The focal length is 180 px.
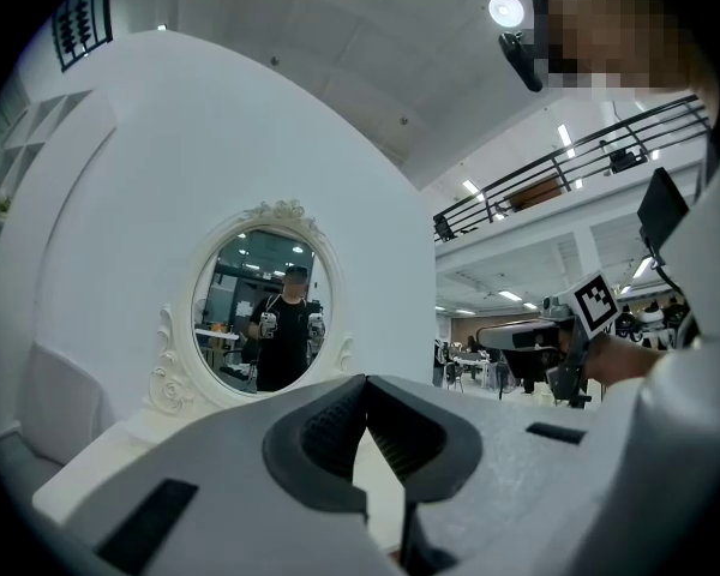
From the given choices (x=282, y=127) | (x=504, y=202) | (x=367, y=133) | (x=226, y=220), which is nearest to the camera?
(x=226, y=220)

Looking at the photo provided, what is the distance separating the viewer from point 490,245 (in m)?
2.457

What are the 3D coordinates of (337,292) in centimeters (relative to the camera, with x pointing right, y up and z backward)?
(-8.1, -1.5, -65.9)

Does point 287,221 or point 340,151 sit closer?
point 287,221

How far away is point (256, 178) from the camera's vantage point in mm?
566

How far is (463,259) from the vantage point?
9.446ft

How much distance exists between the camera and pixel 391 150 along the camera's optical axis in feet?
14.062

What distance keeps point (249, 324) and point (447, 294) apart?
17.703ft

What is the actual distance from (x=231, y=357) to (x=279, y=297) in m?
0.248

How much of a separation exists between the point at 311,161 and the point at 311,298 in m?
0.602

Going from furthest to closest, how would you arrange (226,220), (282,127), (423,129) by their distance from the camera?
1. (423,129)
2. (282,127)
3. (226,220)

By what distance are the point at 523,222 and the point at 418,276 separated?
92.82 inches

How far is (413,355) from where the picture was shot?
0.817 m

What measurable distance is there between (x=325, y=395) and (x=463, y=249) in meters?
3.400

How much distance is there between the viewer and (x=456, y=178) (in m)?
4.608

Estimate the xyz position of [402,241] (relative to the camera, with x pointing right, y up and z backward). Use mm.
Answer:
(217, 236, -896)

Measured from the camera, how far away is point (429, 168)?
3944 mm

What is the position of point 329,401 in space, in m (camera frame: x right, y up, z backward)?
(-0.014, -0.053, -0.076)

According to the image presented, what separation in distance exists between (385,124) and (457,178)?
8.674 ft

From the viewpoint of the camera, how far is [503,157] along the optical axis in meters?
3.467

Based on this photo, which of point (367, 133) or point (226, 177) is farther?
point (367, 133)

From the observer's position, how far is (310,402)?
7.4cm
